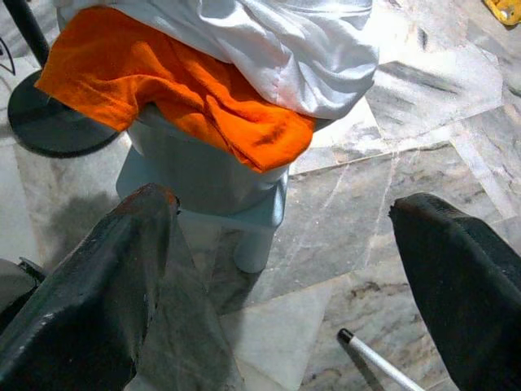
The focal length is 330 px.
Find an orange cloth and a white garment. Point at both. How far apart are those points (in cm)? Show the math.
Orange cloth: pixel (111, 65), depth ≈ 24.6 cm
White garment: pixel (306, 53), depth ≈ 26.5 cm
Gap across the image ≈ 15.1 cm
Depth gap = 26.5 − 24.6 = 1.9 cm
Total distance = √(gap across the image² + depth gap²) = √(15.1² + 1.9²) = 15.2 cm
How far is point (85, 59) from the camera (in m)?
0.24
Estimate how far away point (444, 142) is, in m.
1.08
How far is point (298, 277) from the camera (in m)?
0.82
